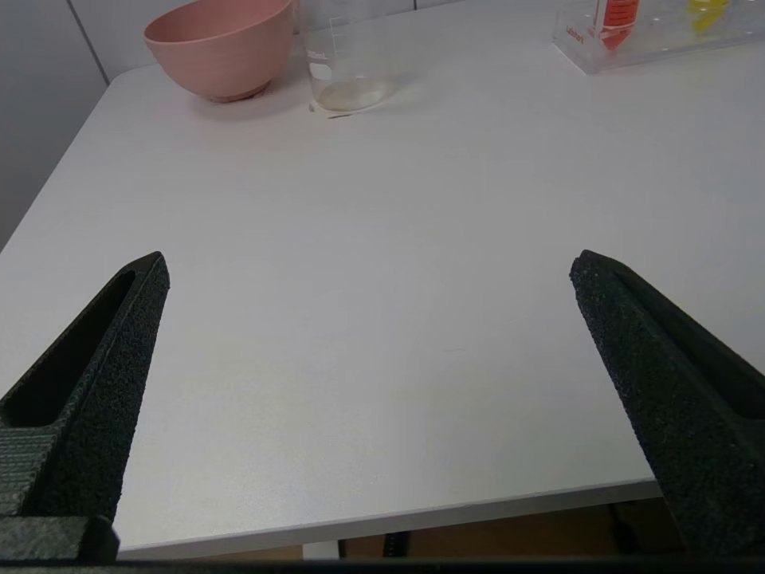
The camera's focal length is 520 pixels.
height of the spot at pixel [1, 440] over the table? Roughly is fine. about 16 cm
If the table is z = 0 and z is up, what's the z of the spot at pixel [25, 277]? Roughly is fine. about 0 cm
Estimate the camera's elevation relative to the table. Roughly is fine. about 22 cm
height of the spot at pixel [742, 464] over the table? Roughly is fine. about 14 cm
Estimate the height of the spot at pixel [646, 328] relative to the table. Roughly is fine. about 14 cm
